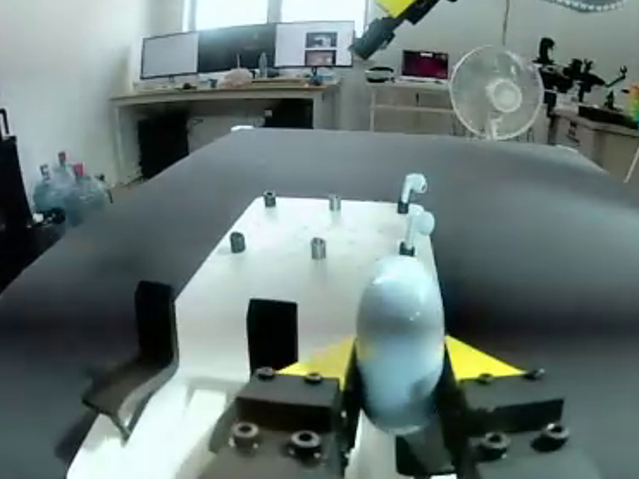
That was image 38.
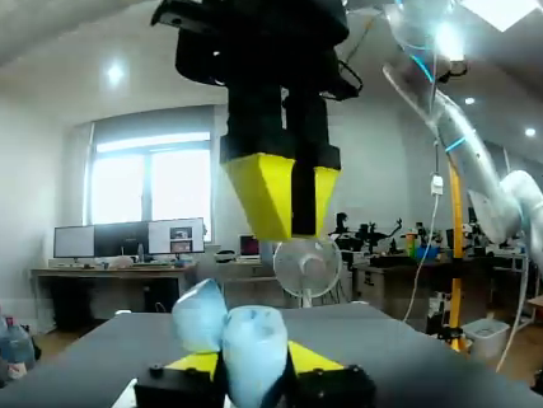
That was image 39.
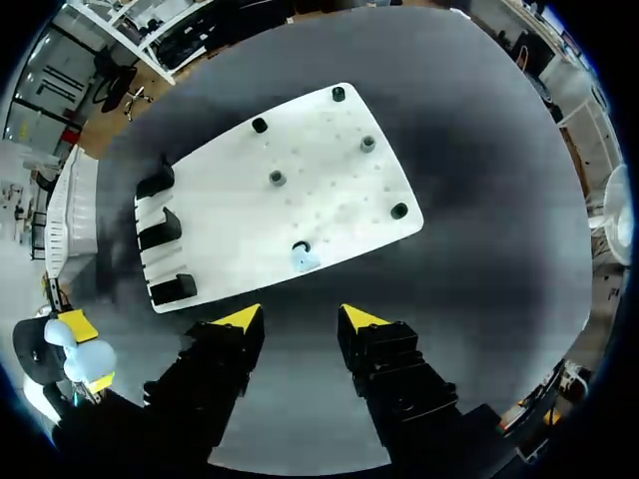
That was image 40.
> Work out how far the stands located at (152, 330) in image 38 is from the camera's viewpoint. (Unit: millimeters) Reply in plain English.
Relative to the camera, the stands located at (152, 330) in image 38 sits at a depth of 154 millimetres.
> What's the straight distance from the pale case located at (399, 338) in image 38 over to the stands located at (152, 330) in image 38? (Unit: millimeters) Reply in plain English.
The real-world distance between the pale case located at (399, 338) in image 38 and the stands located at (152, 330) in image 38 is approximately 121 millimetres.
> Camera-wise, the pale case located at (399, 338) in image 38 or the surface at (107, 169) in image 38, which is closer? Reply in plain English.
Of the pale case located at (399, 338) in image 38 and the surface at (107, 169) in image 38, the lower depth value goes to the pale case located at (399, 338) in image 38.
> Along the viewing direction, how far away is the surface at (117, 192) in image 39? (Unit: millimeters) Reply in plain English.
The distance between the camera and the surface at (117, 192) in image 39 comes out to 2794 millimetres.
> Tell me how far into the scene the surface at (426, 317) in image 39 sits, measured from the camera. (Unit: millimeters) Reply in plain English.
In camera coordinates, the surface at (426, 317) in image 39 has a depth of 1540 millimetres.
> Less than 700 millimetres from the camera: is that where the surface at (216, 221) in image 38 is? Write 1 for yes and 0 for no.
1
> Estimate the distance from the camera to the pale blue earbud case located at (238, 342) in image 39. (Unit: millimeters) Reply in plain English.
As far as I can tell, the pale blue earbud case located at (238, 342) in image 39 is 80 millimetres from the camera.
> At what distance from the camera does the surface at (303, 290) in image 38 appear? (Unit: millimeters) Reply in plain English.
Relative to the camera, the surface at (303, 290) in image 38 sits at a depth of 217 millimetres.
